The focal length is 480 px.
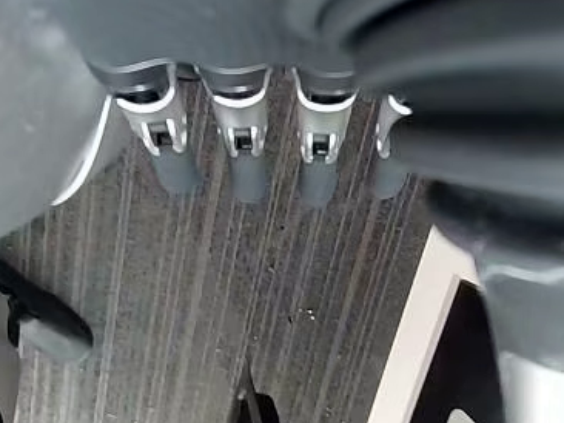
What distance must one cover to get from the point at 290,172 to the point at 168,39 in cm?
57.6

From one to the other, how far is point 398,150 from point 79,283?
0.671 meters

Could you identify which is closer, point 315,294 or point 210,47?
point 210,47

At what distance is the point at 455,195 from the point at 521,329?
0.81 inches

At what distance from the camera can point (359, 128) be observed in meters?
0.668

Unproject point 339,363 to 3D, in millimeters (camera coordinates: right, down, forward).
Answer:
(91, 242, 738)

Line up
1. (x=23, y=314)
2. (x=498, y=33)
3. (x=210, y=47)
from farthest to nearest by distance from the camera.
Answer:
(x=23, y=314)
(x=210, y=47)
(x=498, y=33)

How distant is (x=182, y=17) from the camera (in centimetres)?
8.5

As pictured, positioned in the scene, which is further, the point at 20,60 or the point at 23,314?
the point at 23,314

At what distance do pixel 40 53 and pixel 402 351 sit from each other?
28.56 inches

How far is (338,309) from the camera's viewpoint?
0.717 metres

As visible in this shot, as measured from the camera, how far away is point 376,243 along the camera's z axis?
0.703 m

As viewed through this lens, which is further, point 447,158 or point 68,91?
point 68,91

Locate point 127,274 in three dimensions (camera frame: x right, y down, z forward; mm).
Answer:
(-208, 87, 668)

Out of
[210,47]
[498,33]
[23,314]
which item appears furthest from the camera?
[23,314]

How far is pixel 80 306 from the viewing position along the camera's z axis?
0.672 meters

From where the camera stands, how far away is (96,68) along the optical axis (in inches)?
4.20

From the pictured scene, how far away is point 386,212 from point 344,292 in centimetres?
13.4

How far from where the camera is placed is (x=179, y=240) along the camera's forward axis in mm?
668

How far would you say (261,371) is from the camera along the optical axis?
2.375 feet

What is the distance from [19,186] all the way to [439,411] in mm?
628

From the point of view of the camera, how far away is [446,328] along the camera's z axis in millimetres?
644

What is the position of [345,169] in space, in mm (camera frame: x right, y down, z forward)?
(89, -56, 675)
